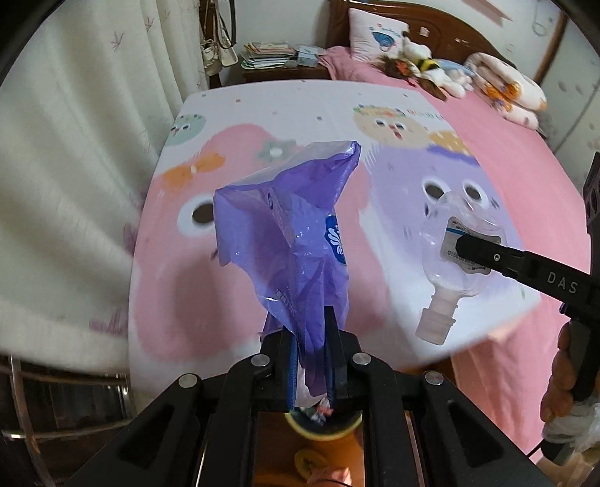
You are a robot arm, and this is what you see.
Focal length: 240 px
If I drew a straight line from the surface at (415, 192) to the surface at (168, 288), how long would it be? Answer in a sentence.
The direct distance between the surface at (415, 192) and the surface at (168, 288) works out to 36.2 centimetres.
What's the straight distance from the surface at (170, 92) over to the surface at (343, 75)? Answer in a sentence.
The distance of the surface at (170, 92) from the surface at (343, 75) is about 81.8 centimetres.
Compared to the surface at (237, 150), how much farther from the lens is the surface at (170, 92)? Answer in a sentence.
Along the optical axis, the surface at (170, 92) is offset behind the surface at (237, 150) by 12.6 centimetres.
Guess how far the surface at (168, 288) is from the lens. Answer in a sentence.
The estimated depth of the surface at (168, 288) from the camera is 24.8 centimetres.
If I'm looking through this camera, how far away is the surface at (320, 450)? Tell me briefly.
The surface at (320, 450) sits 60.4 centimetres from the camera.
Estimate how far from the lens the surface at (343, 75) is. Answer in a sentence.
From the lens, the surface at (343, 75) is about 92.6 centimetres away.
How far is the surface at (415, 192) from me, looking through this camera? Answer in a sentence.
Measured from the camera, the surface at (415, 192) is 32.2 centimetres away.
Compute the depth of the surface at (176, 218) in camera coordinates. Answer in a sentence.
The z-distance from the camera to the surface at (176, 218) is 29.5 centimetres.
